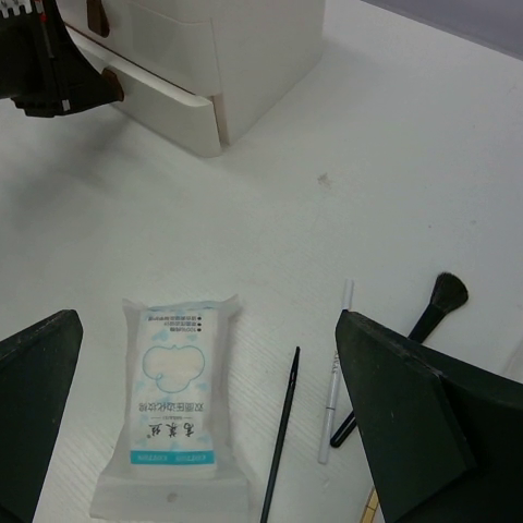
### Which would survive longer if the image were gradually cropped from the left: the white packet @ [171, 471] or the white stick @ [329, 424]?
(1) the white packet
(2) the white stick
2

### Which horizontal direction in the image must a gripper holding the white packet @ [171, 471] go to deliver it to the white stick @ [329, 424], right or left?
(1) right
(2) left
1

